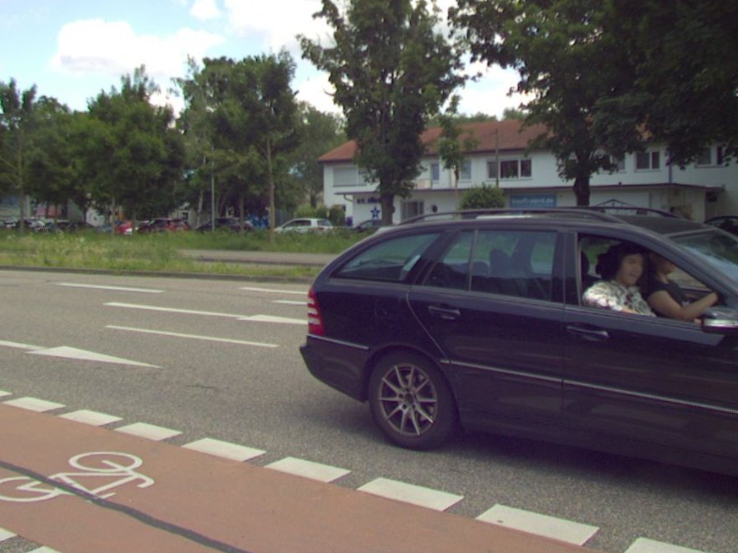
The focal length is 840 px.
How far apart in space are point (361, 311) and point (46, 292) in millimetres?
12331

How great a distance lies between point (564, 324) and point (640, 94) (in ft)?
93.1

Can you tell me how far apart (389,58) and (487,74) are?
5.21 meters

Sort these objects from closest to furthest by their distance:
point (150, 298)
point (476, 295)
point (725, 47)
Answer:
point (476, 295) → point (150, 298) → point (725, 47)

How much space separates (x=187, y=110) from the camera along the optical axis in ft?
216

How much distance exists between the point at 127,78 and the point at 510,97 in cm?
2652

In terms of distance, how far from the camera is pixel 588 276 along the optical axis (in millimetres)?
5686

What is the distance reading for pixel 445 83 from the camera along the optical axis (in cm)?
3693

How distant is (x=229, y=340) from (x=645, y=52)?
61.6 feet

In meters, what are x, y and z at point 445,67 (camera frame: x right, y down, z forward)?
(3.56, -9.41, 38.56)

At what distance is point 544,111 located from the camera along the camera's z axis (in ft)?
104

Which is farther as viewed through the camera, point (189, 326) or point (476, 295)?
point (189, 326)

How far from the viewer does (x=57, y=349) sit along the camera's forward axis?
30.0 ft

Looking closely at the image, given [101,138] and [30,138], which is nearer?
[101,138]

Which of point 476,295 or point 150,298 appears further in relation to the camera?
point 150,298

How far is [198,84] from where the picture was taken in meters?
65.1

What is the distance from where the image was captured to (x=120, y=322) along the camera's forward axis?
451 inches

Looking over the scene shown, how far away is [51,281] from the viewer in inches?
737

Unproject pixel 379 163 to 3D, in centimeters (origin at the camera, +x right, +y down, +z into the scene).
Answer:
(47, -519, 3959)

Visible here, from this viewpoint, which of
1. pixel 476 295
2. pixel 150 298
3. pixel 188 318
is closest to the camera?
pixel 476 295

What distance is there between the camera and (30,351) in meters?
9.19

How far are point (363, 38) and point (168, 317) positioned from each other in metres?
32.3

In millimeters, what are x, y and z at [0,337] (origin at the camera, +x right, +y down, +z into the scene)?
(-4459, 717, 10129)
